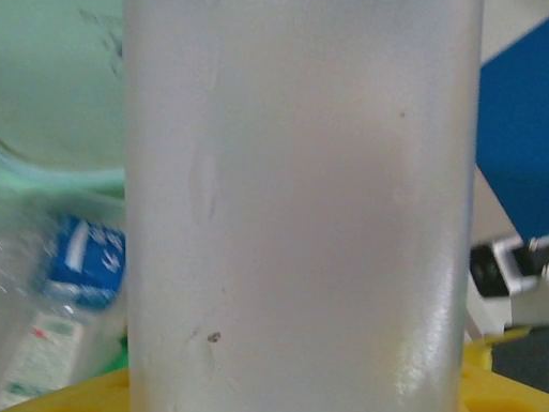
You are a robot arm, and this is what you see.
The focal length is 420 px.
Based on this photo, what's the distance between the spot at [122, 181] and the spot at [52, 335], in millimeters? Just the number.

113

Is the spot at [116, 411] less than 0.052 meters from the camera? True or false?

False.

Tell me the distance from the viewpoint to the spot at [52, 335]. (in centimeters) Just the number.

24.1

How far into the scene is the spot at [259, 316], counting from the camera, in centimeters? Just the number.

5.6

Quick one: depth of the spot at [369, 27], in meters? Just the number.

0.059

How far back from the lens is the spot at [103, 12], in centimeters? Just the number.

35.0

